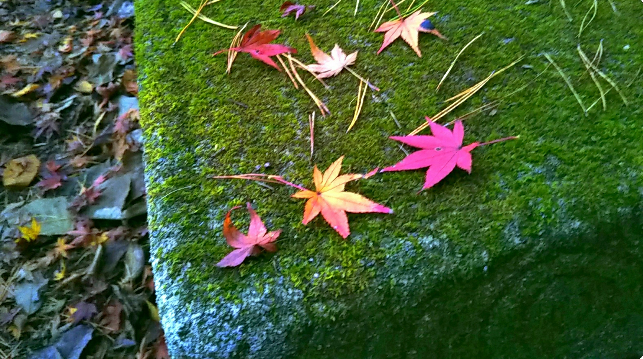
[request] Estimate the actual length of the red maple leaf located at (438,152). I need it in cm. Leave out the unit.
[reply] 7.7
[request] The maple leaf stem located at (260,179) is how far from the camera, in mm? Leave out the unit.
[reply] 317
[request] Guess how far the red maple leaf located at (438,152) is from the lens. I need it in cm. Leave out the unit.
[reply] 31.1
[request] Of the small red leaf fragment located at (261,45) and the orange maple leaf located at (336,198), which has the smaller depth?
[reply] orange maple leaf
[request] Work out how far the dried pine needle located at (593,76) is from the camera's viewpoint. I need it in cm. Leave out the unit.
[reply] 33.6
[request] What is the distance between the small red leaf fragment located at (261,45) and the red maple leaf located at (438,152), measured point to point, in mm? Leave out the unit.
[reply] 142
